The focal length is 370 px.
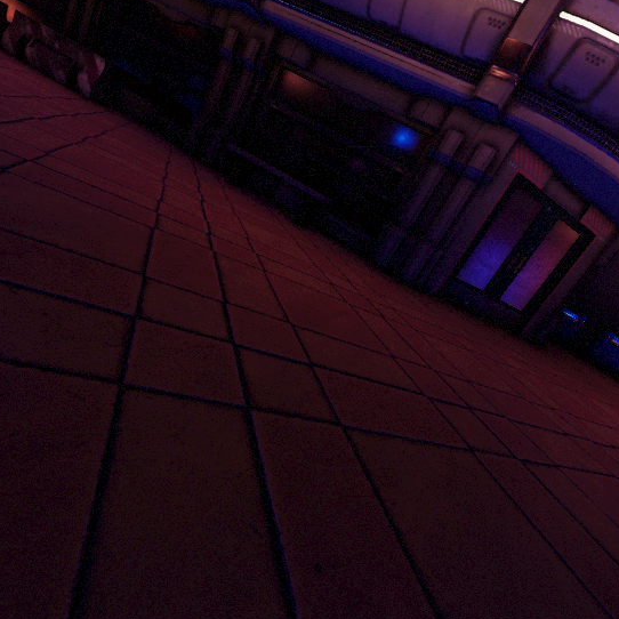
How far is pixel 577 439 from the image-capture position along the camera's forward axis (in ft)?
10.5

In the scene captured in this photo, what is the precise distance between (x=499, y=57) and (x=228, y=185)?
4.63m

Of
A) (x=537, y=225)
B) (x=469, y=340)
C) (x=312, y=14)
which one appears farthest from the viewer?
(x=537, y=225)

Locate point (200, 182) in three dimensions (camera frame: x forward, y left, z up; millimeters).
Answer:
(5477, 1629, 1897)

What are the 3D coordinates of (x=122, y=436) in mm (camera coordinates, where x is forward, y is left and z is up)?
(1000, 512, -350)

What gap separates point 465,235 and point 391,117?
2660 mm

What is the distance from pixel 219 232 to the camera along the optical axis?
344cm

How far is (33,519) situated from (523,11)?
23.0ft

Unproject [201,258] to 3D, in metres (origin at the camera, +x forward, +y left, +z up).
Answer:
(2.56, 0.76, 0.35)

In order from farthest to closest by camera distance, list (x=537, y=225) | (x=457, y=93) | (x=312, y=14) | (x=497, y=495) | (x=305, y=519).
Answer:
(x=537, y=225) > (x=312, y=14) > (x=457, y=93) > (x=497, y=495) > (x=305, y=519)

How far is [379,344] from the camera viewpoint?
2.83m

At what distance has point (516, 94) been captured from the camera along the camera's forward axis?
218 inches

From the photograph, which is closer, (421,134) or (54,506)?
(54,506)

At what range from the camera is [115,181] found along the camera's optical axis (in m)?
3.25

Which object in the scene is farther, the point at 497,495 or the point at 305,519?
the point at 497,495

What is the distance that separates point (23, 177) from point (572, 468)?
4.06 meters

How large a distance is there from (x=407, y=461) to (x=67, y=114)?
6037 millimetres

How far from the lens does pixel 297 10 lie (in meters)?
6.55

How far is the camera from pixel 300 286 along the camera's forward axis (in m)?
3.18

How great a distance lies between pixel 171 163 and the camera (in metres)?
5.68

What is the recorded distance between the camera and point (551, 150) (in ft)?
19.1

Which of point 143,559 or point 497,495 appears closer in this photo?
point 143,559

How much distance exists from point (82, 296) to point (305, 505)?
1.18 m
